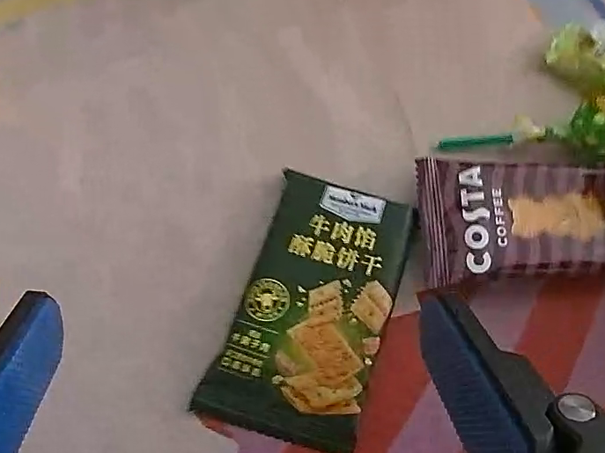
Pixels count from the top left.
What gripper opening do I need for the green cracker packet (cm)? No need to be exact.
5 centimeters

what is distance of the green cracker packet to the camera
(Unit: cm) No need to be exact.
16 centimeters

